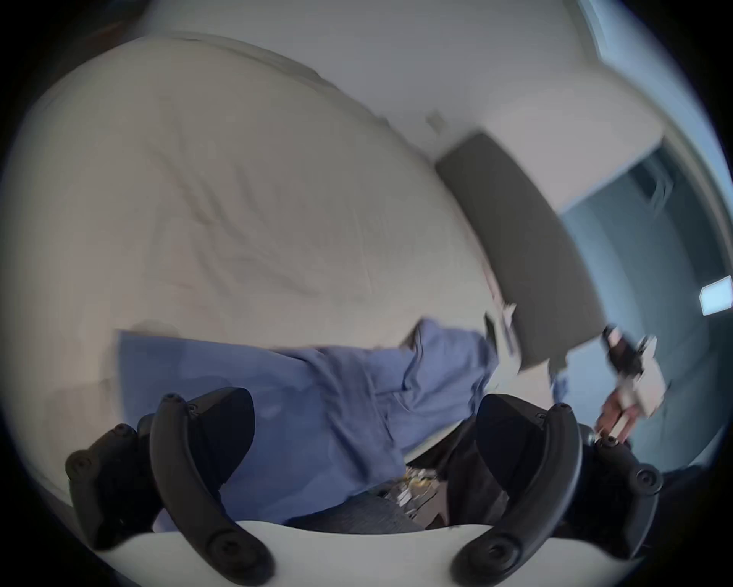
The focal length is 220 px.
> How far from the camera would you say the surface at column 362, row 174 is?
Around 0.461 m.
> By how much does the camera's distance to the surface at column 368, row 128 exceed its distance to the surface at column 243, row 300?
Around 0.636 m.
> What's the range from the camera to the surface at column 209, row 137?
Around 0.174 m.
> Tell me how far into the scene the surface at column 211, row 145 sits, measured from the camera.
Around 0.174 m.
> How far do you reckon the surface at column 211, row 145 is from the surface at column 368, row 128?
Around 0.864 m.
